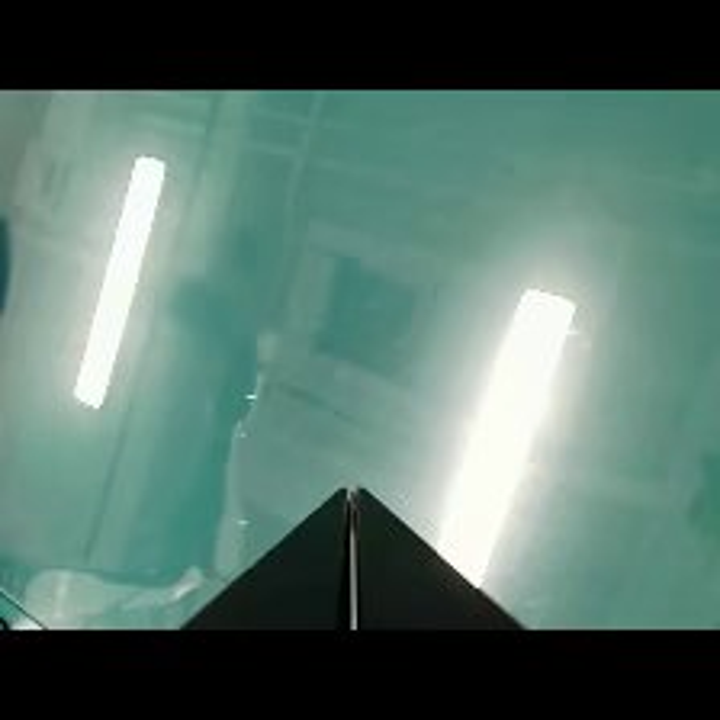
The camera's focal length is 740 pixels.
how far apart the spot at (715, 544) and the spot at (538, 316)
[a] 9 cm
[b] 13 cm
Answer:
[b] 13 cm
how far apart the spot at (515, 602) and the spot at (708, 271)
[a] 149 cm
[b] 18 cm
[c] 74 cm
[d] 37 cm
Answer:
[b] 18 cm
how far apart the spot at (278, 573) and the spot at (380, 554)
Answer in cm. No need to be exact.
Answer:
2 cm.
Need depth of the spot at (515, 602) from the camera.
[a] 38 cm
[b] 26 cm
Answer:
[a] 38 cm
